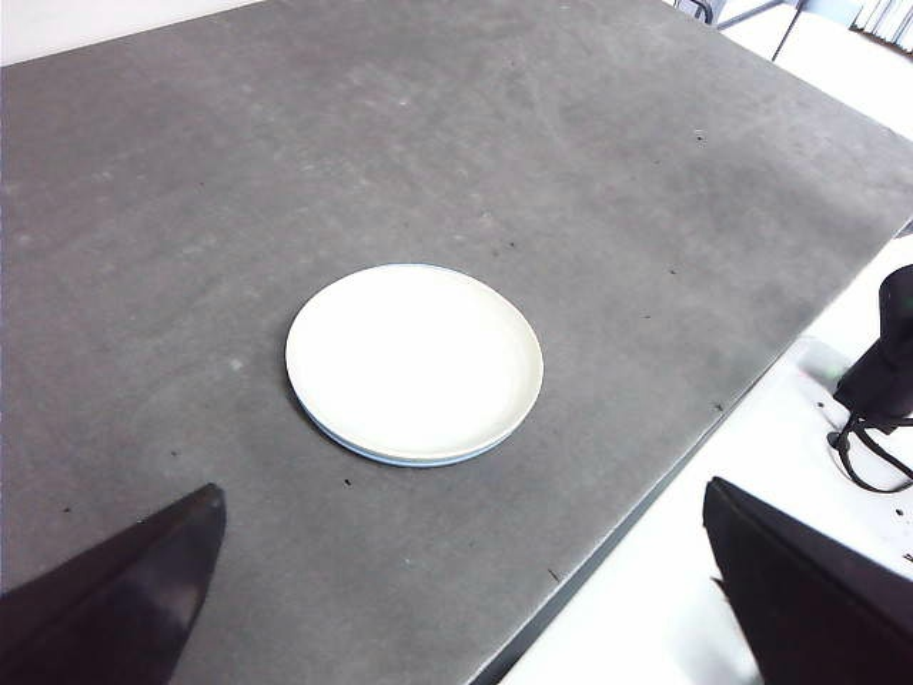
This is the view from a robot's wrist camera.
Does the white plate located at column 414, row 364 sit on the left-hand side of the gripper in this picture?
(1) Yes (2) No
(1)
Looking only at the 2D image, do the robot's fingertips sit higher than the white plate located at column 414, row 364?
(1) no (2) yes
(1)
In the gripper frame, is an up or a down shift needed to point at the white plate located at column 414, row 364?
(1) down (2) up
(1)
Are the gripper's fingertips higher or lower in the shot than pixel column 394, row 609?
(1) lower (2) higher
(2)
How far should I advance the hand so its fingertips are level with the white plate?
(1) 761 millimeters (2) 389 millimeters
(2)
